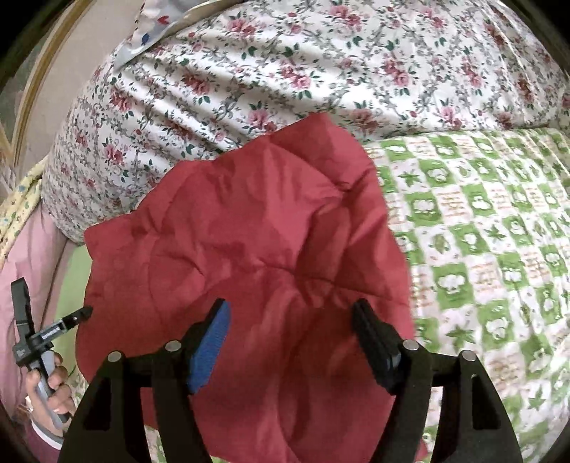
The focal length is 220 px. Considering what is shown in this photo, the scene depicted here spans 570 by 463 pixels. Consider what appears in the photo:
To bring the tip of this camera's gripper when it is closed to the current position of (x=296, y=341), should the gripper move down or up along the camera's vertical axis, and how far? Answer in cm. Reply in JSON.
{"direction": "down", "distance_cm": 2.1}

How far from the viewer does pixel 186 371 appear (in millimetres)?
62

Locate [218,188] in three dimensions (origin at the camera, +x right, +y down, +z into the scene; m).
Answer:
(-0.059, -0.046, 0.174)

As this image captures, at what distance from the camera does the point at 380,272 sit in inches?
4.92

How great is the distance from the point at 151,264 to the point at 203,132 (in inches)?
8.74

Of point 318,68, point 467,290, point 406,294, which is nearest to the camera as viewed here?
point 406,294

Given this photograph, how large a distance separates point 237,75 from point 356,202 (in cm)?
22.9

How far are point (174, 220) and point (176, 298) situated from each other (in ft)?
0.23

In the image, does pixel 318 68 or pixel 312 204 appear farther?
pixel 318 68

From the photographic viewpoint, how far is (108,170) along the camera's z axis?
0.29 metres

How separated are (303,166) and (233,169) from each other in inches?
2.34

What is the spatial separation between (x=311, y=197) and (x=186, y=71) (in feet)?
0.87

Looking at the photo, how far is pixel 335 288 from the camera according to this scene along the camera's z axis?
13.6 cm

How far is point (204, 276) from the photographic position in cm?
15.5

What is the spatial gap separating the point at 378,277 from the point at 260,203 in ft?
0.32

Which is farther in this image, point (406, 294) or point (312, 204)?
point (312, 204)

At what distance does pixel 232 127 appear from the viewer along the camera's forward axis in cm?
28.0

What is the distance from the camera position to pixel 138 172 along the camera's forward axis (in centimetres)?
31.9

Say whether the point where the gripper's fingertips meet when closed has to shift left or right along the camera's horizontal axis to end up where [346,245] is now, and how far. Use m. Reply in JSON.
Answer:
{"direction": "right", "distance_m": 0.038}

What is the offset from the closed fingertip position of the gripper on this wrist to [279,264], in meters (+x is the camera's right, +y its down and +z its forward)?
(-0.008, -0.022, 0.027)

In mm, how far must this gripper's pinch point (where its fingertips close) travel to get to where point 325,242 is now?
51

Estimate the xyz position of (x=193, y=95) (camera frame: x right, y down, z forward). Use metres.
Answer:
(-0.137, -0.212, 0.239)

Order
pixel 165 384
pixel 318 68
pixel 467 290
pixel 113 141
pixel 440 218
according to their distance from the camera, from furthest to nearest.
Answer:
pixel 113 141, pixel 318 68, pixel 440 218, pixel 467 290, pixel 165 384

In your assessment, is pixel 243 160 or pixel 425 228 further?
pixel 425 228

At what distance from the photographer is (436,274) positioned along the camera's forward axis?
0.17 metres

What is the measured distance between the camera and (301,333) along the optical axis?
12.3 centimetres

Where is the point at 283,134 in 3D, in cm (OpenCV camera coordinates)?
(-0.5, -10.1, 18.4)
